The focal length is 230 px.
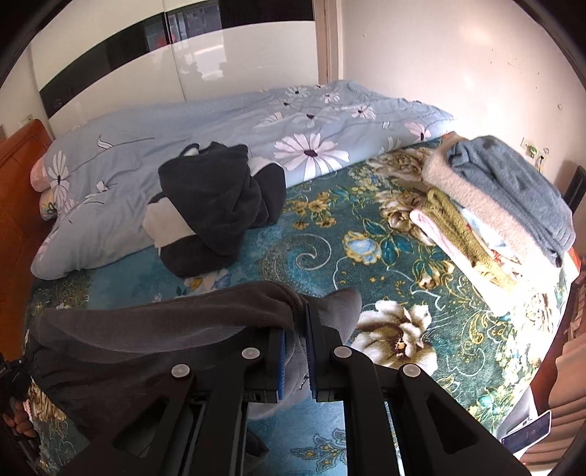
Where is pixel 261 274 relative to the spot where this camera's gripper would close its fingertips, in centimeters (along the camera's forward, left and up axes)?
(29.8, 6.1, -0.5)

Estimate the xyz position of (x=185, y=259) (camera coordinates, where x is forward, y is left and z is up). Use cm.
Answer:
(43.3, 22.2, -1.5)

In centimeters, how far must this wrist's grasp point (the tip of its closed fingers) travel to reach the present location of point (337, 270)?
29.9

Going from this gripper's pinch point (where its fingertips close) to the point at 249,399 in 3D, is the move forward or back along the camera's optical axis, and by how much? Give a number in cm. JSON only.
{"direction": "back", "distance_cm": 6.6}

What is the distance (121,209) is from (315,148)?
0.58 m

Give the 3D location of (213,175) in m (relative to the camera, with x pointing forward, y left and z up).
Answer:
(0.480, 0.183, 0.178)

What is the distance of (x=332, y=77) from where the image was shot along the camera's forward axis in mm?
2373

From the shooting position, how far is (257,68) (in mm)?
1206

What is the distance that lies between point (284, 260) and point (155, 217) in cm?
33.5

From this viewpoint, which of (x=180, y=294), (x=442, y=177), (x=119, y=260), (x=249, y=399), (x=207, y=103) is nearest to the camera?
(x=249, y=399)

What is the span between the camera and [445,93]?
1268 mm

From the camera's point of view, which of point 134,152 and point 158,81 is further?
point 158,81

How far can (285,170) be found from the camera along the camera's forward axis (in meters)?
0.55

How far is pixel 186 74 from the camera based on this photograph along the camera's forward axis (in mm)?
1046

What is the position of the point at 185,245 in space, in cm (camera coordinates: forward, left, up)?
(43.8, 22.5, 1.4)

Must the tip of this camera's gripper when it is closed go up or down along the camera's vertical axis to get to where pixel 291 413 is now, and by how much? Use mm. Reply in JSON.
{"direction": "down", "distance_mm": 203}

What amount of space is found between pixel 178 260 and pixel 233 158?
0.27 metres

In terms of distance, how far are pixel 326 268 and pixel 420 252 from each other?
20.5 centimetres

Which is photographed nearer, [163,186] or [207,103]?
[163,186]

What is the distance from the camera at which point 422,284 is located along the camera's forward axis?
1.226 feet

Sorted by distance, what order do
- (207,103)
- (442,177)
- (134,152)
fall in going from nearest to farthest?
(442,177)
(134,152)
(207,103)

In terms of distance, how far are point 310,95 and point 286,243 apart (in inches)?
40.32

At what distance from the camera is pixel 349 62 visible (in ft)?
6.77

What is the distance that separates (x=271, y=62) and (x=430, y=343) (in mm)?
1823

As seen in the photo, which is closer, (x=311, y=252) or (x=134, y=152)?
(x=311, y=252)

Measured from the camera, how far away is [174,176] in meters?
0.47

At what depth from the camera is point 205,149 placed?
2.063ft
